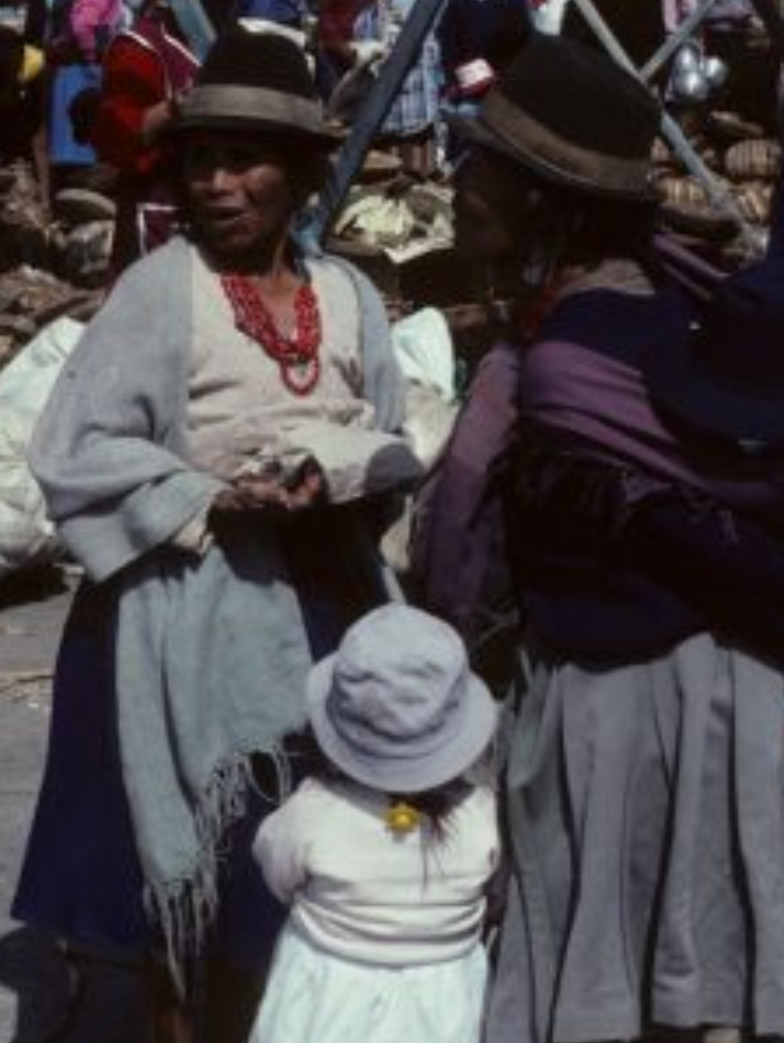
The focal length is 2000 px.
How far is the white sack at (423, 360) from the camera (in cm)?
798.0
